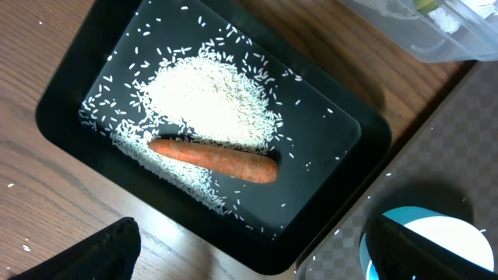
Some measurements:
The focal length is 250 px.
For the carrot stick, the width is 0.022 meters.
In real life, the carrot stick is about 0.129 meters long.
The 3D distance between the carrot stick at pixel (251, 167) and the black tray at pixel (317, 191) comes to 0.080 meters.
